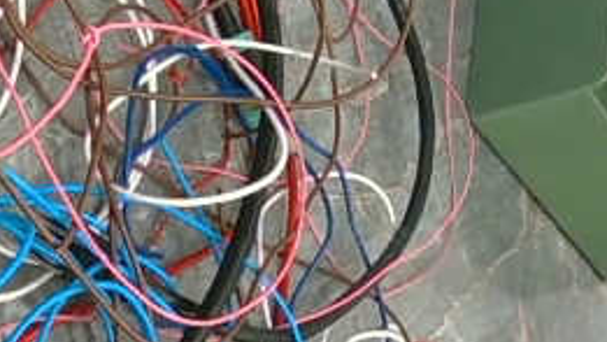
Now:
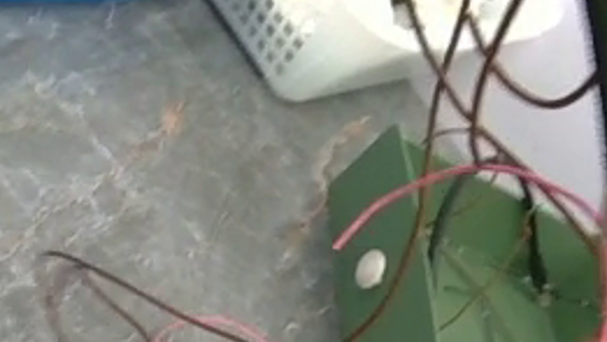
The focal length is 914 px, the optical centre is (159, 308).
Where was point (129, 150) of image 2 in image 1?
out of view
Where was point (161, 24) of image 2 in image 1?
out of view
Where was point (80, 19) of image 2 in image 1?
out of view
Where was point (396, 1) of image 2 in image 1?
out of view
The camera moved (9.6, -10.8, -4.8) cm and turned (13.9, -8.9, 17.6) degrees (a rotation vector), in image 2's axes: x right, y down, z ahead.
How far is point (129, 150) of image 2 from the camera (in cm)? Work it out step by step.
Same point in image 1: out of view, so can't triangulate
Depth ≈ 50.3 cm
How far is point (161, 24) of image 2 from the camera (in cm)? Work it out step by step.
Same point in image 1: out of view, so can't triangulate
Depth ≈ 57.7 cm
